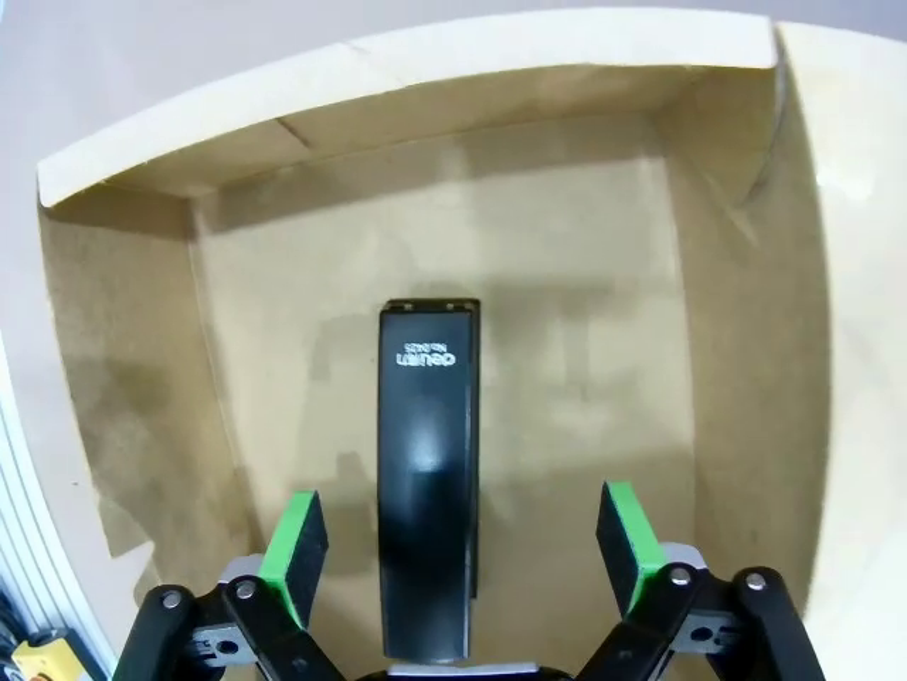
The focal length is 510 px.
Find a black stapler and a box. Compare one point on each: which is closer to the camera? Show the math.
Black stapler: pixel (427, 484), depth ≈ 13.5 cm
Box: pixel (567, 356), depth ≈ 18.1 cm
Comparison: 13.5 < 18.1
Closer to the camera: black stapler
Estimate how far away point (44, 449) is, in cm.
19.3
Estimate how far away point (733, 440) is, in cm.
15.3
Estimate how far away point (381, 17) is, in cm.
16.4
